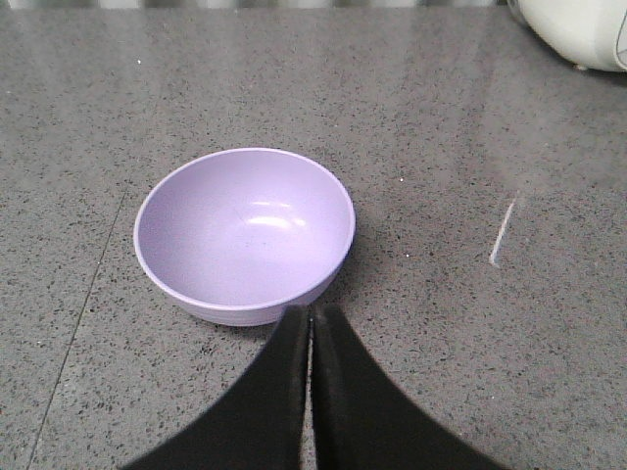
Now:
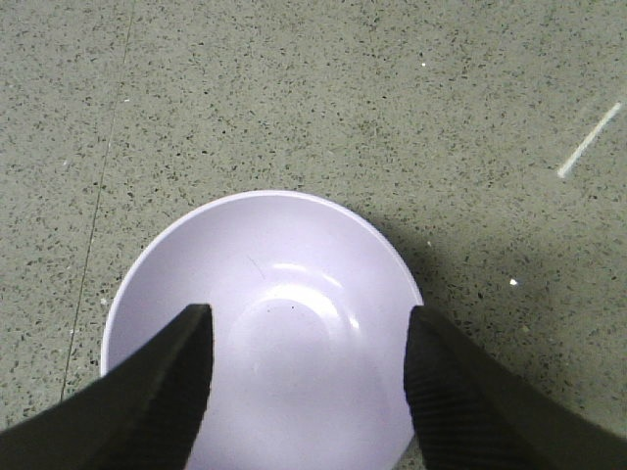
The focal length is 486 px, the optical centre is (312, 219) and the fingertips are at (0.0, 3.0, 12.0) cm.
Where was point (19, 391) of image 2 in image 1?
[52, 299]
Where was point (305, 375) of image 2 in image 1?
[264, 262]
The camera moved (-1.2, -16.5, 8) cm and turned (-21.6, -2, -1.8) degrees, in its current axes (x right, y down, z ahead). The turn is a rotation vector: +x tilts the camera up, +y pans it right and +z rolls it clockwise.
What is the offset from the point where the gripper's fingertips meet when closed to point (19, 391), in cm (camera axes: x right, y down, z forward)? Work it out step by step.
Match in image 1: (52, 299)
Lens distortion: small
Without the rotation = (52, 299) rotated by (21.6, 2, 1.8) degrees = (71, 106)
Shift in y = 106 - 391 = -285 px
Pixels from centre = 106 - 219 = -113 px
Depth = (focal length × move down - pixels from centre × move ahead) / shift = (486 × (-16.5) - (-113) × 8) / (-285) = (-8019 - (-904)) / (-285) = -7115 / (-285) = 25.0 cm
Right of the camera = (x - centre x) × depth / focal length = (19 - 312) × 25.0 / 486 = -15.1 cm
Down from the camera = (y - centre y) × depth / focal length = (391 - 219) × 25.0 / 486 = 8.8 cm
Offset = (right, down, depth) - fingertips = (-15.1, 8.8, 25.0) - (0.0, 3.0, 12.0) = (-15.1, 5.8, 13.0) cm
Between the fingers? no
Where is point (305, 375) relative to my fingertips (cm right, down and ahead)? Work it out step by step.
Match in image 1: (264, 262)
Lens distortion: small
Without the rotation = (264, 262) rotated by (21.6, 2, 1.8) degrees = (281, 73)
Shift in y = 73 - 375 = -302 px
Pixels from centre = 73 - 219 = -146 px
Depth = (focal length × move down - pixels from centre × move ahead) / shift = (486 × (-16.5) - (-146) × 8) / (-302) = (-8019 - (-1168)) / (-302) = -6851 / (-302) = 22.7 cm
Right of the camera = (x - centre x) × depth / focal length = (305 - 312) × 22.7 / 486 = -0.3 cm
Down from the camera = (y - centre y) × depth / focal length = (375 - 219) × 22.7 / 486 = 7.3 cm
Offset = (right, down, depth) - fingertips = (-0.3, 7.3, 22.7) - (0.0, 3.0, 12.0) = (-0.3, 4.3, 10.7) cm
Between the fingers? no
